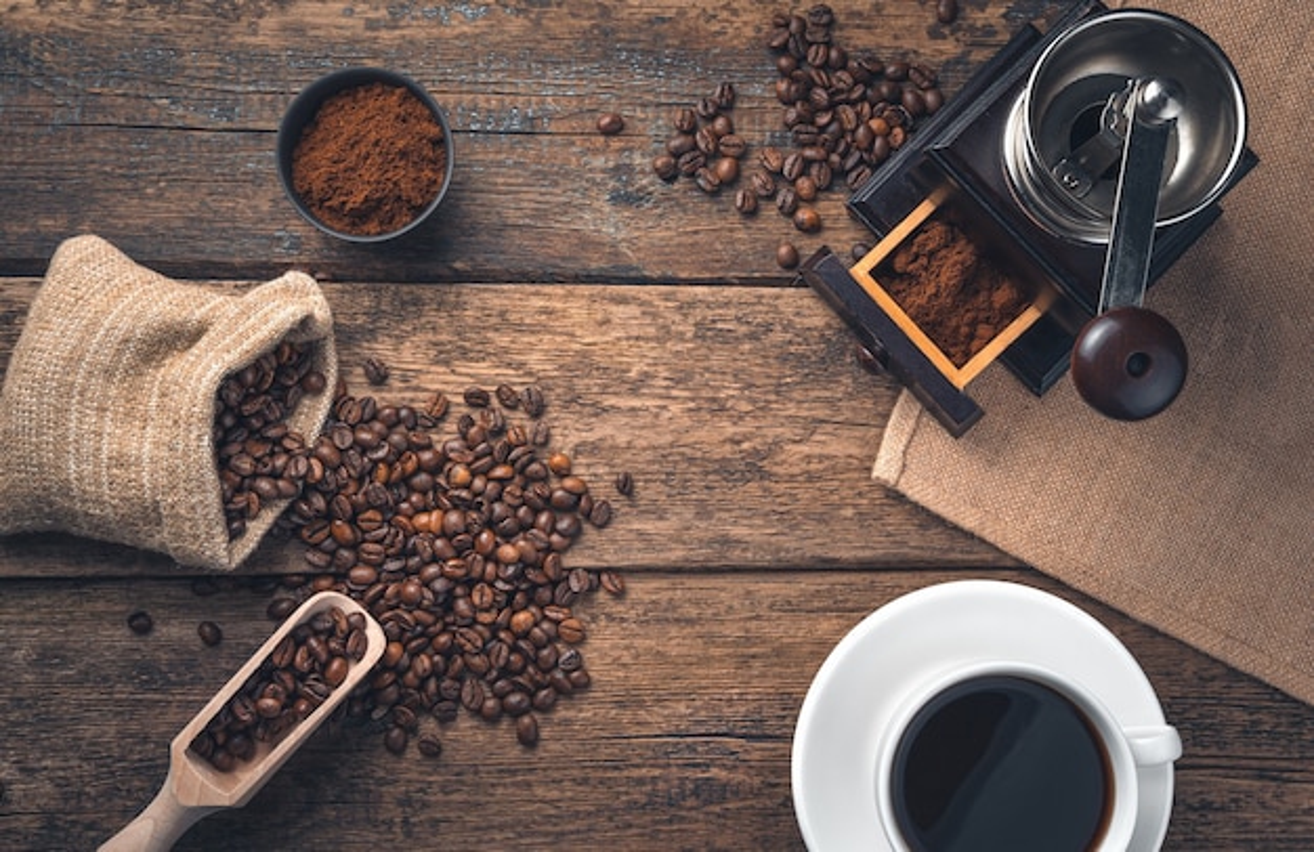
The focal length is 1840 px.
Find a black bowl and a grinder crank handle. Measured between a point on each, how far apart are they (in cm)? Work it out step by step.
Black bowl: at (311, 110), depth ≈ 72.7 cm
Grinder crank handle: at (1124, 328), depth ≈ 62.3 cm
Offset across the image ≈ 30.9 cm
Depth offset = 72.7 − 62.3 = 10.4 cm
Straight-line distance = √(offset across the image² + depth offset²) = √(30.9² + 10.4²) = 32.6 cm
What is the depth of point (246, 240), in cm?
75.6
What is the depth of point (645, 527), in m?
0.76
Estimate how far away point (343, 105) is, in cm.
72.9
